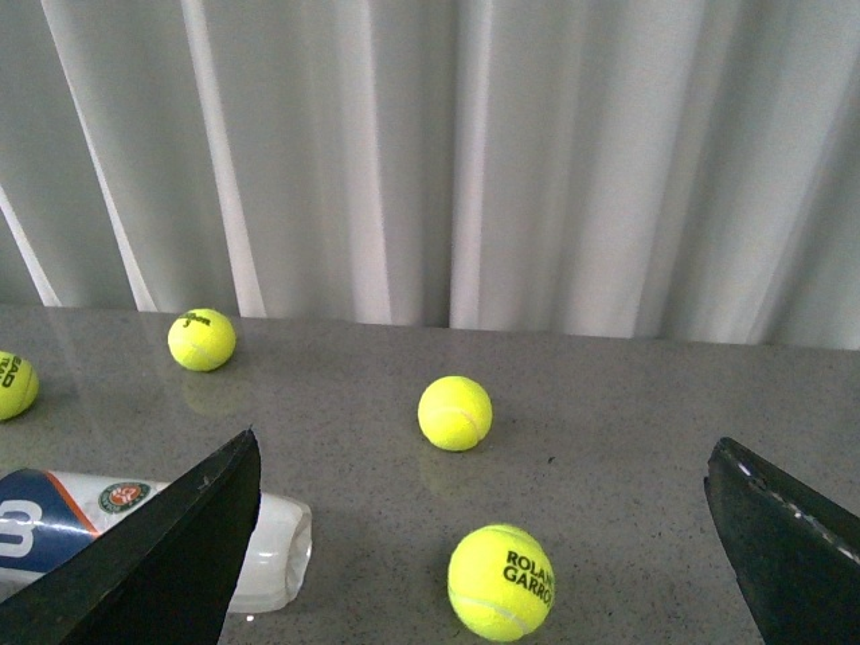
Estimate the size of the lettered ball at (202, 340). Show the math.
Actual size ≈ 6.6 cm
Opposite edges: (202, 309), (202, 370)
Apparent size = 370 − 309 = 61 px
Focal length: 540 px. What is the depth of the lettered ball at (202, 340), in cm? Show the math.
Distance from the camera = focal length × actual size / apparent size = 540 × 6.6 / 61 = 58.4 cm
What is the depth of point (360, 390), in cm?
58.1
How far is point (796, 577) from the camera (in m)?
0.08
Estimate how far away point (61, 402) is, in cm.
56.0
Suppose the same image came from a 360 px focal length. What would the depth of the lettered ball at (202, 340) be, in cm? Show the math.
Distance from the camera = focal length × actual size / apparent size = 360 × 6.6 / 61 = 39.0 cm
